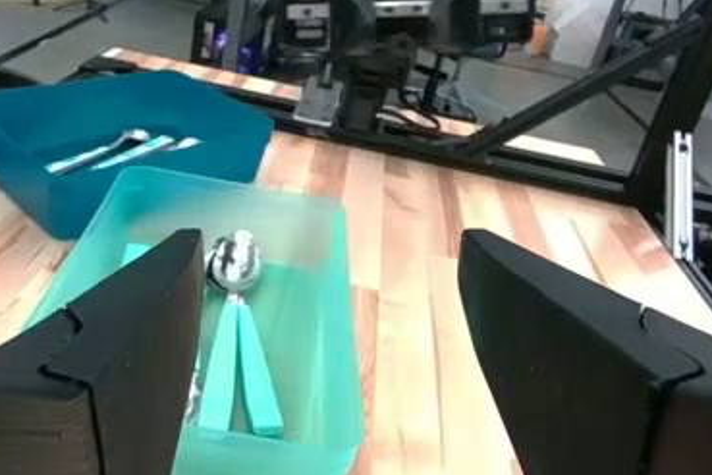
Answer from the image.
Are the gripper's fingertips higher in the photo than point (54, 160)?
No.

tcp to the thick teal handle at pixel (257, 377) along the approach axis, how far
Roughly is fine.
229 millimetres.

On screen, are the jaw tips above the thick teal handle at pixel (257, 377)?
Yes.

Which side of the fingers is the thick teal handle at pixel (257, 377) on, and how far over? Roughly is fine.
Left 22 millimetres.

